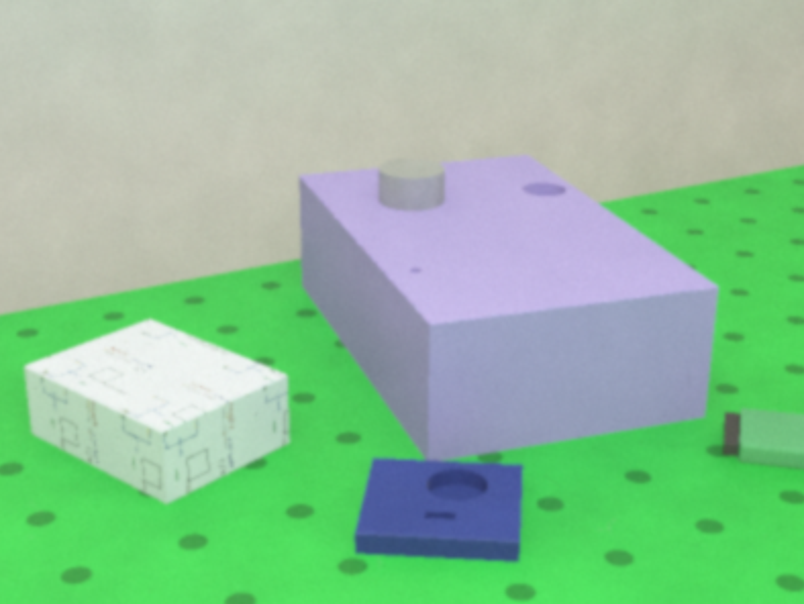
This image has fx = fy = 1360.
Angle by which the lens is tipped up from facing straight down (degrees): 67 deg
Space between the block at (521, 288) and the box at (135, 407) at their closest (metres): 0.051 m
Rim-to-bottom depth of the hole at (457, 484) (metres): 0.007 m
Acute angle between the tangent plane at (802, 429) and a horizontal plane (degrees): 0 deg
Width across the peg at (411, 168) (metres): 0.033 m
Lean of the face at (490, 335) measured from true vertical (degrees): 0 deg
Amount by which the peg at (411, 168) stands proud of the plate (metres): 0.017 m
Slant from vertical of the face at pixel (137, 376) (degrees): 90 deg
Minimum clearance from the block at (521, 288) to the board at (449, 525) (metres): 0.014 m
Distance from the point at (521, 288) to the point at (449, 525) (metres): 0.120 m
